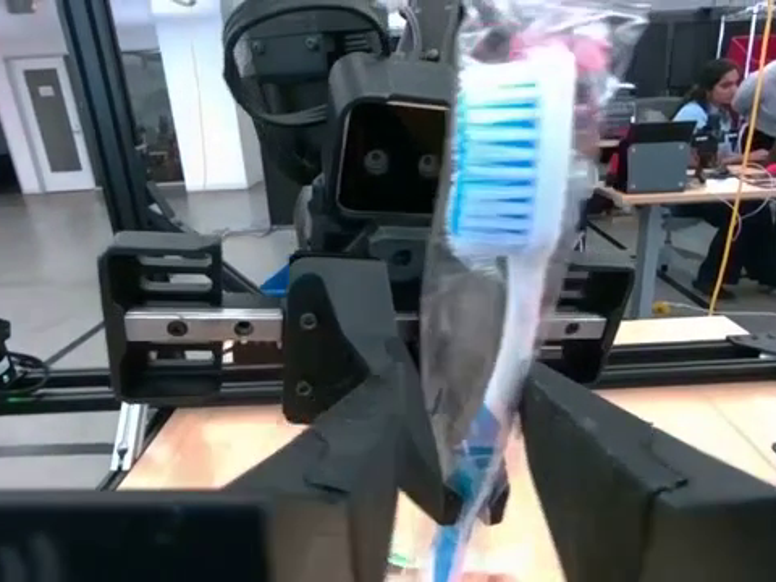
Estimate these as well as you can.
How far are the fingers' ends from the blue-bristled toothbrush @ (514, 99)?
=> 2.2 inches.
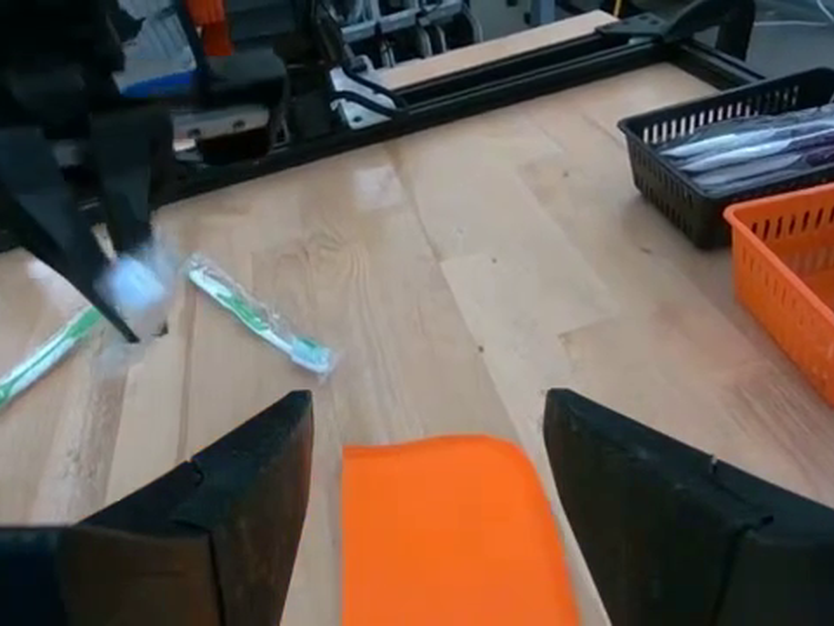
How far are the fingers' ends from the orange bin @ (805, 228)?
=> 12.3 inches.
